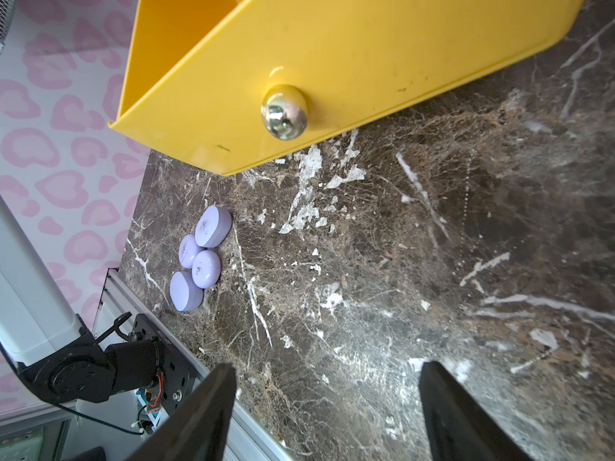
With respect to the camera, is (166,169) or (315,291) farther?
(166,169)

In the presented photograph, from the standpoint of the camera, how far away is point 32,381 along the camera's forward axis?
280 mm

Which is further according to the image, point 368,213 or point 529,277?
point 368,213

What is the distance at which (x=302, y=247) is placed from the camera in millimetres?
287

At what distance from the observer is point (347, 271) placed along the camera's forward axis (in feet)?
0.813

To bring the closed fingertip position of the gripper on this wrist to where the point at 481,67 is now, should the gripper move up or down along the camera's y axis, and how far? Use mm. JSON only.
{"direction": "up", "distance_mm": 114}

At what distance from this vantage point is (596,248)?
0.145 m

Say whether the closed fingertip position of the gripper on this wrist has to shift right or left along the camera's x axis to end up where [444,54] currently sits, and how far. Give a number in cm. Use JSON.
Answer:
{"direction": "right", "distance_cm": 4.8}

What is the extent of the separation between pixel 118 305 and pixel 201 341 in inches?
12.18

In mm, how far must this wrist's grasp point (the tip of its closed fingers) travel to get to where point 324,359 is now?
167

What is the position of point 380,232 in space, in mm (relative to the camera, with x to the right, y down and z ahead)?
(67, 2, 233)

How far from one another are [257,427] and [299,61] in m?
0.324

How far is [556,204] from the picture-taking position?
16.0cm

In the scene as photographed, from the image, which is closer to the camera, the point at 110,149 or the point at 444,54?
the point at 444,54

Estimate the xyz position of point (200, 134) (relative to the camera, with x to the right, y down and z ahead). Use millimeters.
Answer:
(-64, -54, 161)

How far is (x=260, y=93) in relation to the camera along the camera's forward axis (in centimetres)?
12.5

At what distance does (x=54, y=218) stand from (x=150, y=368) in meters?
0.385

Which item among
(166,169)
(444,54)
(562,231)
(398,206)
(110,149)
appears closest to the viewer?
(444,54)

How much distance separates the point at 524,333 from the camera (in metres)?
0.160

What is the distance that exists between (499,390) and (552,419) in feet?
0.092

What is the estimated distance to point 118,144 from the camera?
1.972 ft

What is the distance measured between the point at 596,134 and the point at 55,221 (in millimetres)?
797

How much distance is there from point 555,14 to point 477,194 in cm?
12.3

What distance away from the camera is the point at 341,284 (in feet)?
0.817

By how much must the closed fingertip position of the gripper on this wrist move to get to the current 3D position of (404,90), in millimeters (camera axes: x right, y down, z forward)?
(39, -112, 23)

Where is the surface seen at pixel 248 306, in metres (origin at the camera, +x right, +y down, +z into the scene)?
(-0.072, 0.088, 0.326)

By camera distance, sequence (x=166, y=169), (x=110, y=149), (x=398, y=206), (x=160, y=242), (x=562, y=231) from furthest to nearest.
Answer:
(x=110, y=149), (x=166, y=169), (x=160, y=242), (x=398, y=206), (x=562, y=231)
